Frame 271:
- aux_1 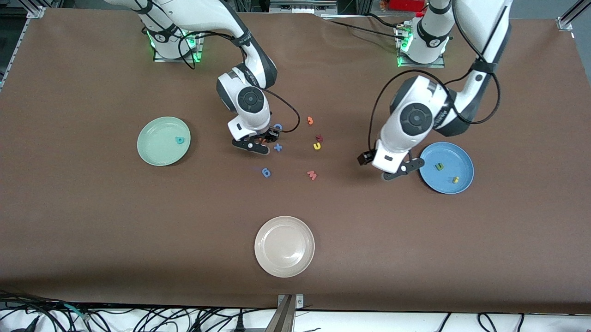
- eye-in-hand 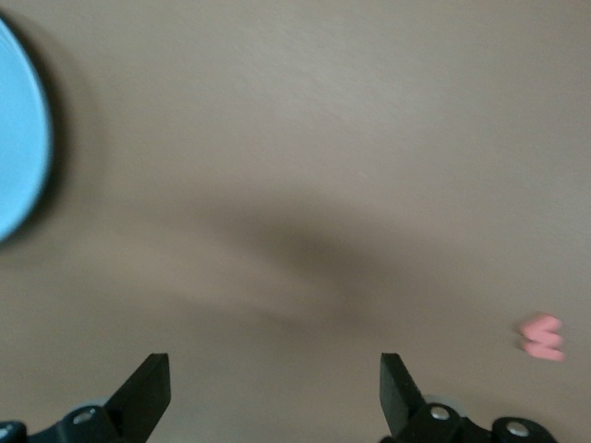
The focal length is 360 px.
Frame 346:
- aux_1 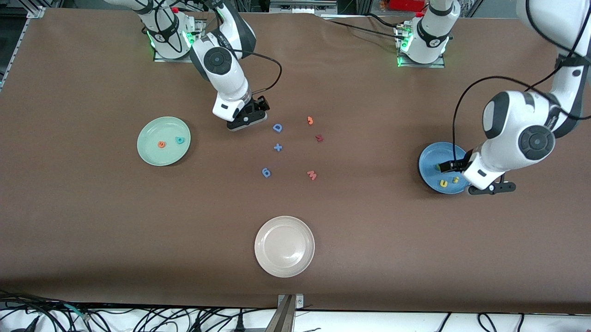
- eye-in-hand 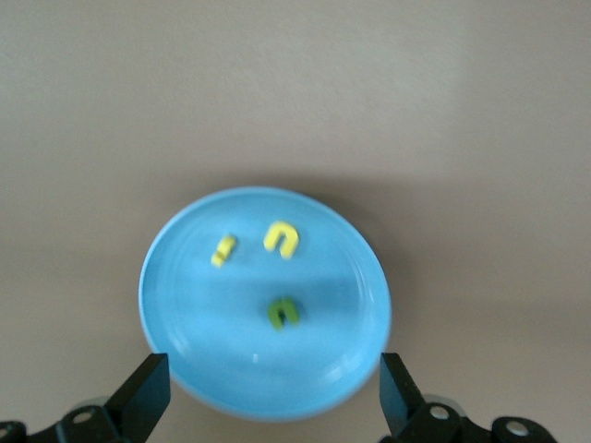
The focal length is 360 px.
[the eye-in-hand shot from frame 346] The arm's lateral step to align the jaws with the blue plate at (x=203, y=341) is 7 cm left.
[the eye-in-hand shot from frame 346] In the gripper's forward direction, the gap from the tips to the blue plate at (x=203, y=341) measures 14 cm.
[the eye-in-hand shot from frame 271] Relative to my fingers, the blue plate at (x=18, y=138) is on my left.
